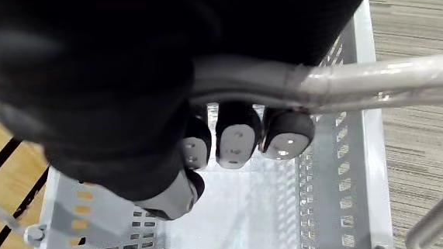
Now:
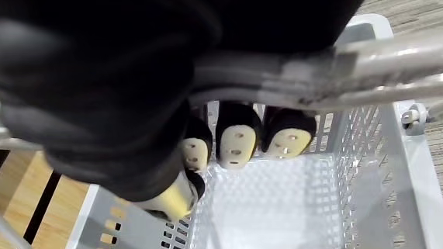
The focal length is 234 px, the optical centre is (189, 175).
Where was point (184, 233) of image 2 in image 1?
hidden
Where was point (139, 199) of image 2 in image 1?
on the gripper
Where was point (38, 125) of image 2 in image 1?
on the gripper
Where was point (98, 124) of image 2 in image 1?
on the gripper
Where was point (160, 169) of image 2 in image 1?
on the gripper
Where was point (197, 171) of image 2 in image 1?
on the gripper
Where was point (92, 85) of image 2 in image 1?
on the gripper
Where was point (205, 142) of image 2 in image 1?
on the gripper
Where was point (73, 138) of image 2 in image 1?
on the gripper
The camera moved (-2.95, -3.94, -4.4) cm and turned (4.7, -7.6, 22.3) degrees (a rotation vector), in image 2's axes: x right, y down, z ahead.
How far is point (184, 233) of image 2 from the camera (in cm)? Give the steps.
Same point in image 1: hidden, so can't triangulate
Estimated depth ~ 37.6 cm
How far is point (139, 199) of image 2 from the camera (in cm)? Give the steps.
Same point in image 1: it moves with the camera, so can't triangulate
Estimated depth ~ 8.6 cm
